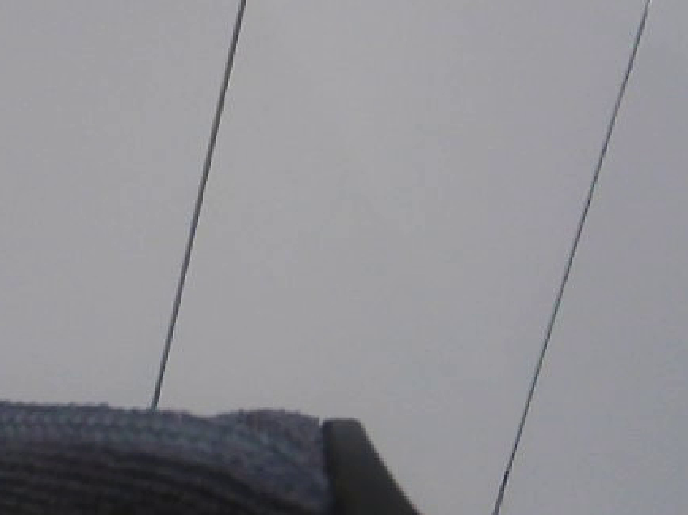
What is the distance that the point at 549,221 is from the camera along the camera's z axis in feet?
1.831

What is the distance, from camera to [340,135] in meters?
0.552

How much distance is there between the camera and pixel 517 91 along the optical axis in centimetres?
54.7

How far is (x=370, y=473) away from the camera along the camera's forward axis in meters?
0.098

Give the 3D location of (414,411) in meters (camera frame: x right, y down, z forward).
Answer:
(0.051, 0.112, 0.577)

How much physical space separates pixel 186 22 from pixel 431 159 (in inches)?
7.50

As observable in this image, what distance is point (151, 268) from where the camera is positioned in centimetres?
56.3

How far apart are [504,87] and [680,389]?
0.249m

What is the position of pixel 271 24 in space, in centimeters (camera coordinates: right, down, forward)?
(-4.9, -15.6, 53.5)

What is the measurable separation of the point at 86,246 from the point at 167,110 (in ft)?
0.370

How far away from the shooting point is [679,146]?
0.549 m

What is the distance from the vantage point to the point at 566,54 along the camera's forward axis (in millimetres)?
545

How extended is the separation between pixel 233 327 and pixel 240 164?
117 mm

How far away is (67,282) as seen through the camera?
0.560m
